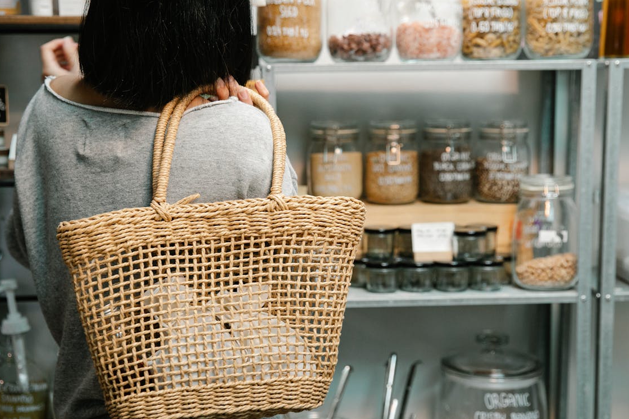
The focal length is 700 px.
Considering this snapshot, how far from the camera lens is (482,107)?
183cm

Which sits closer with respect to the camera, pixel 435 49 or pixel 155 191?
pixel 155 191

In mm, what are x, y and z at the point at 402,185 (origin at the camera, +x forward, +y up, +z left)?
(1607, 56, -202)

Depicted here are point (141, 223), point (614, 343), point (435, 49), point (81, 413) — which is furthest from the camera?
point (614, 343)

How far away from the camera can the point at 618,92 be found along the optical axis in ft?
4.90

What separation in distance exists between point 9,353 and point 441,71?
4.01 feet

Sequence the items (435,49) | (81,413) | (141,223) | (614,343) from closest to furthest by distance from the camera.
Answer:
(141,223) < (81,413) < (435,49) < (614,343)

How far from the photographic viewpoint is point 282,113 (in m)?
1.81

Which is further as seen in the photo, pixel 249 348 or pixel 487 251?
pixel 487 251

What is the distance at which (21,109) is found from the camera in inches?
68.8

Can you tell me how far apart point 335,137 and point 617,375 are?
1040 millimetres

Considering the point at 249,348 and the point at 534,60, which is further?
the point at 534,60

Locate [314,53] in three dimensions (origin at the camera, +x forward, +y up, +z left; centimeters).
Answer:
(150, 34, 0)

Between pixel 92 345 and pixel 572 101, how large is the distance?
1.26 m

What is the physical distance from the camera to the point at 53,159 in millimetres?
846

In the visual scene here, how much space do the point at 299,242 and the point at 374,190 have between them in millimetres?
849

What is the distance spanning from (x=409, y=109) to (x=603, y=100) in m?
0.47

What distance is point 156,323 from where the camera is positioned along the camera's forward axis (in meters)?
0.78

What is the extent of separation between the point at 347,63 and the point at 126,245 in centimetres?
86

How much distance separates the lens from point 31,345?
1.81 metres

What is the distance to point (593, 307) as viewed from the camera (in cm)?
162

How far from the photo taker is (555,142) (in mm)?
1799

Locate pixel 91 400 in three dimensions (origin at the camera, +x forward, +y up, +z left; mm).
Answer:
(876, -238, 278)
